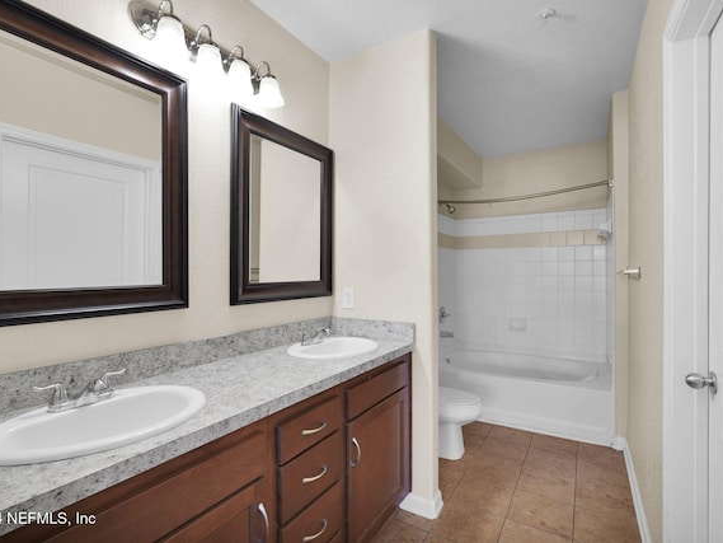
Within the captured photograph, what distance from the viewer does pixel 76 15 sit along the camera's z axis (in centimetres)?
118

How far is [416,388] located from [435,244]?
748 mm

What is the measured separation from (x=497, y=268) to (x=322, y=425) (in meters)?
3.05

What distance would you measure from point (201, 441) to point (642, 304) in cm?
199

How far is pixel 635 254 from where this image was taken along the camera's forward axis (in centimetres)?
207

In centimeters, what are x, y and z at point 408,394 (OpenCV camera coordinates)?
(24, 63, 193)

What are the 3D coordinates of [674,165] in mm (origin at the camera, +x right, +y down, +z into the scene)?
(976, -330, 1181)

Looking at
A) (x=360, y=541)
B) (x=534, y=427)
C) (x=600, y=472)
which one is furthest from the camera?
(x=534, y=427)

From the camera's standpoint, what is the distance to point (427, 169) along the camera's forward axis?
189 cm

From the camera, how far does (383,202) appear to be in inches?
80.3

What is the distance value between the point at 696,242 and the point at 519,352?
9.23 feet

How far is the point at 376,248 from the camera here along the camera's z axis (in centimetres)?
207

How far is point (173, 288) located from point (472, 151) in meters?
3.15

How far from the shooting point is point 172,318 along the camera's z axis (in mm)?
1426

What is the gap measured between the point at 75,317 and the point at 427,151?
1.59 m

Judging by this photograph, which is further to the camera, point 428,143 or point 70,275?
point 428,143

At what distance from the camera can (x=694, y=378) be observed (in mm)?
1132

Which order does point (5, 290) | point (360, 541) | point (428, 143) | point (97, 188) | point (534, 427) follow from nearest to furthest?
point (5, 290), point (97, 188), point (360, 541), point (428, 143), point (534, 427)

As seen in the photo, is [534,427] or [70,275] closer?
[70,275]

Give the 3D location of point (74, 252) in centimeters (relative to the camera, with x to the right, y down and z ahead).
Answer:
(-88, -6, 117)

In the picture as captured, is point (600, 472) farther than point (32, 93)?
Yes

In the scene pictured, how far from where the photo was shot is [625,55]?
2091 mm

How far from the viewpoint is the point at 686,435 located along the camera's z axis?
117cm
